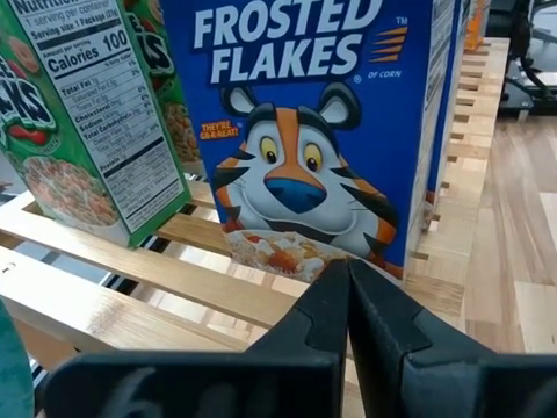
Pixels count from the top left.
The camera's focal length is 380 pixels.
the surface at (289,254) range from camera ... 5.5 inches
the surface at (154,289) / the surface at (289,254) distance ... 2.8 inches
the surface at (472,151) depth ... 8.1 inches
the surface at (207,136) z-depth ... 4.9 inches
nearer to lens (the surface at (173,86) / the surface at (486,278)) ... The surface at (173,86)
camera-to-surface at (71,221) distance ... 7.8 inches
distance from camera to the surface at (154,289) ... 6.8 inches
